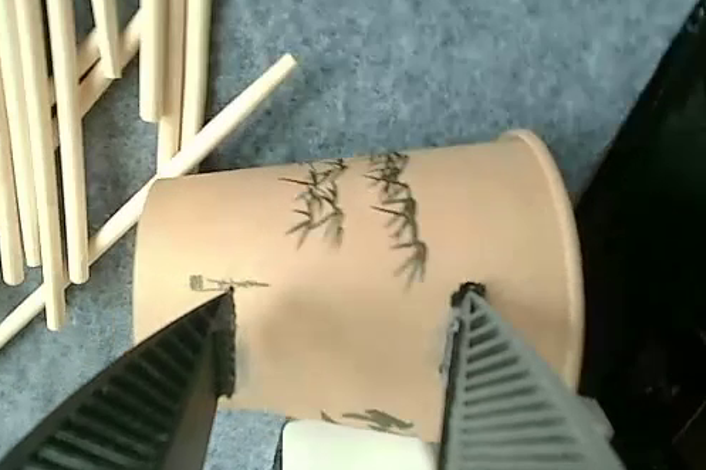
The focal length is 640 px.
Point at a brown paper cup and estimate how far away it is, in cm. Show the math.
Location: (343, 256)
Opposite edges: (338, 161), (375, 427)
Size in the image = sqrt((375 - 338)**2 + (427 - 161)**2) = 269 px
Actual size ~ 6.1 cm
Depth = focal length * actual size / size in the image = 640 * 6.1 / 269 = 14.5 cm
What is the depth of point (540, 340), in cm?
13.1
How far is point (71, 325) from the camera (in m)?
0.204
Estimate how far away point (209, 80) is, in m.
0.167
